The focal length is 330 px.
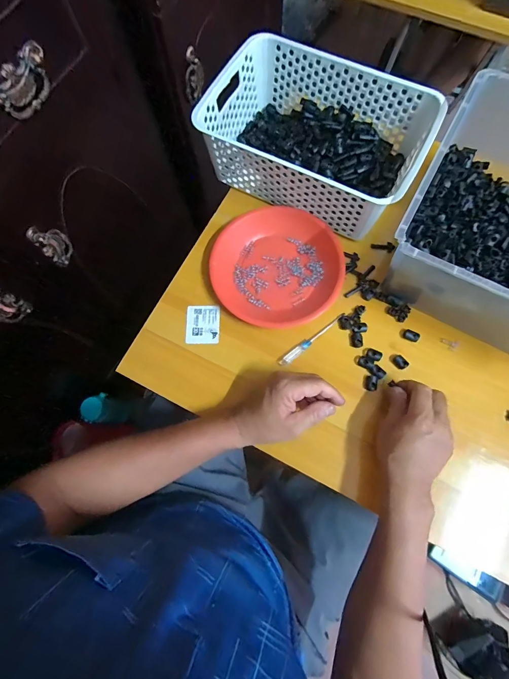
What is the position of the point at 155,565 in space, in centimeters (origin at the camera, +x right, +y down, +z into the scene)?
(-9.0, 20.6, 29.7)

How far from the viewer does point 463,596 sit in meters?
0.605

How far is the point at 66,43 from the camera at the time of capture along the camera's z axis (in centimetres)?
36.7

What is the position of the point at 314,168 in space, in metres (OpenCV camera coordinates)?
(0.096, -0.273, 0.519)

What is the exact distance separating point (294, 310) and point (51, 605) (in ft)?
1.304

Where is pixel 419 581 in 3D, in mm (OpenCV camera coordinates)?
(174, 256, 344)

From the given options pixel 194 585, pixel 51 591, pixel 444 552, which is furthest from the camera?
pixel 444 552

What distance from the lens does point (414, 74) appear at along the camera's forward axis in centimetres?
102.3

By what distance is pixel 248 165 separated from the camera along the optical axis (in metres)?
0.467

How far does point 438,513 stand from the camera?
0.593m

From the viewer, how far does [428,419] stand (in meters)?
0.372

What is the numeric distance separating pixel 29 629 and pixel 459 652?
0.679 metres

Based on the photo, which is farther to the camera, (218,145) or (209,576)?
(218,145)

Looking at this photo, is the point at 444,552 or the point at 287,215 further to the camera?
the point at 444,552

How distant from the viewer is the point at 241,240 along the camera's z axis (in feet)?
1.677

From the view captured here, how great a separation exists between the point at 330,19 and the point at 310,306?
1.521 m

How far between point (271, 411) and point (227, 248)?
10.39 inches

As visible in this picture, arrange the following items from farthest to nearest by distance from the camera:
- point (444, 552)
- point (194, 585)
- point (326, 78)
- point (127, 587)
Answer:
point (444, 552) → point (326, 78) → point (194, 585) → point (127, 587)

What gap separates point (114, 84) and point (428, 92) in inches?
17.75

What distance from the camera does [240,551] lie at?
14.06 inches

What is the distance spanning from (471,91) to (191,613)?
64.4 centimetres

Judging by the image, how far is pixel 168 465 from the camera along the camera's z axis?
397mm

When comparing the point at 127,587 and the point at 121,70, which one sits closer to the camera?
the point at 127,587
